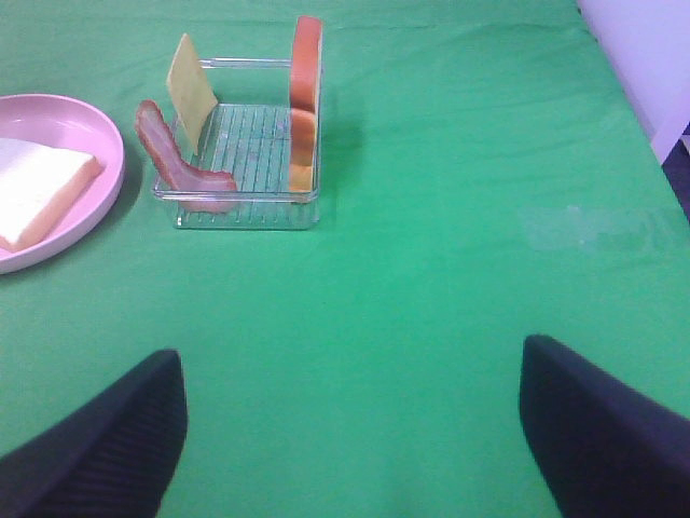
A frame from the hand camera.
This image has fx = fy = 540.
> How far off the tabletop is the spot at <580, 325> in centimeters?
0.0
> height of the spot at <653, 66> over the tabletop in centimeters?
4.0
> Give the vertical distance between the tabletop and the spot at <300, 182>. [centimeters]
3.1
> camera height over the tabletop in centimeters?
34.8
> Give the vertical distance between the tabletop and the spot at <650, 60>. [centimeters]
4.2
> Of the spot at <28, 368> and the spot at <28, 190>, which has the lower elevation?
spot at <28, 368>
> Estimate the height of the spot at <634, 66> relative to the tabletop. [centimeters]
2.3
